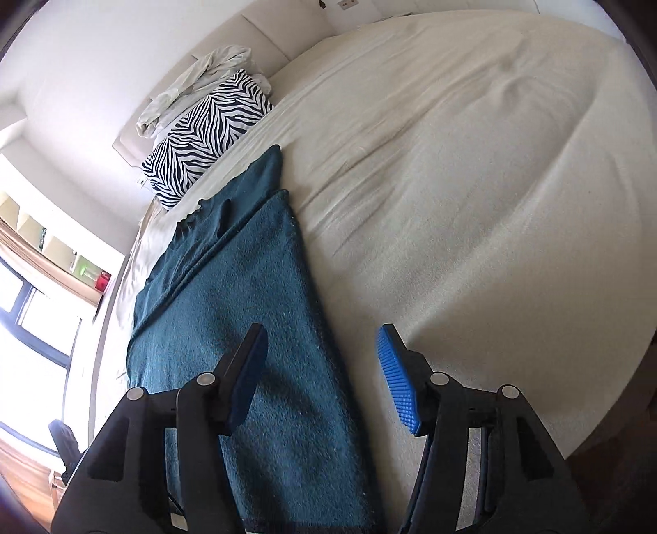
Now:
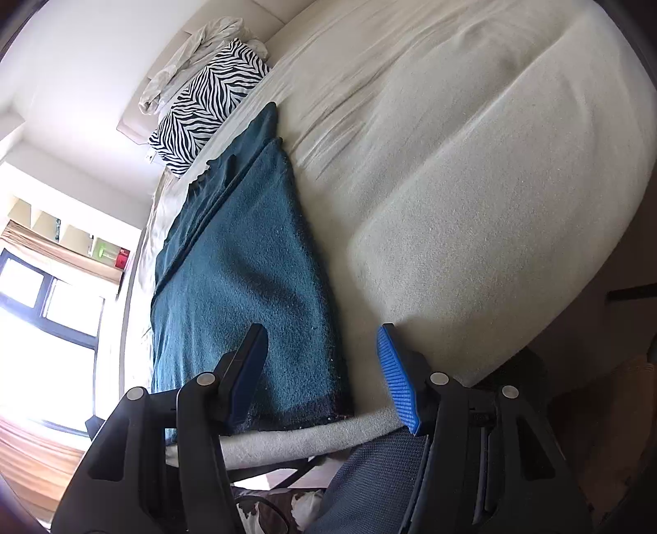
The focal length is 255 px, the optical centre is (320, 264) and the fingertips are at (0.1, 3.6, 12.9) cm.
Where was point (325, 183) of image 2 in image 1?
[346, 261]
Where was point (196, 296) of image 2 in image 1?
[179, 360]
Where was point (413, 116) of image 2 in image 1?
[457, 190]
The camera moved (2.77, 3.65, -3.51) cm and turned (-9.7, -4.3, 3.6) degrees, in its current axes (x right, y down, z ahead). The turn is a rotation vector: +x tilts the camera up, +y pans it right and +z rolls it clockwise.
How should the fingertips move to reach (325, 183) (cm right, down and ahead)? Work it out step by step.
Same point in image 1: (346, 261)
Lens distortion: small
With the camera's turn undone = (346, 261) rotated by (9.7, 4.3, -3.6) degrees = (365, 215)
Parallax in x = 365 - 325 = 40 px
Pixels from centre = 365 - 320 = 45 px
Depth = (focal length * move right - pixels from centre * move ahead) / parallax = (255 * 2.77 - 45 * (-3.51)) / 40 = (706.35 - (-157.95)) / 40 = 864.3 / 40 = 21.6 cm
Right of the camera: about 0.4 cm
Down from the camera: about -7.1 cm
From the fingertips = (right, down, depth) - fingertips = (0.4, -7.1, 21.6) - (0.1, 3.6, 12.9) = (0.3, -10.7, 8.7) cm
Between the fingers? no
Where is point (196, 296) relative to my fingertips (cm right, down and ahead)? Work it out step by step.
Same point in image 1: (179, 360)
Lens distortion: too large to triangulate
Depth: about 31.8 cm
Right of the camera: about -17.0 cm
Down from the camera: about 4.4 cm
From the fingertips = (right, down, depth) - fingertips = (-17.0, 4.4, 31.8) - (0.1, 3.6, 12.9) = (-17.1, 0.8, 18.9) cm
Between the fingers? no
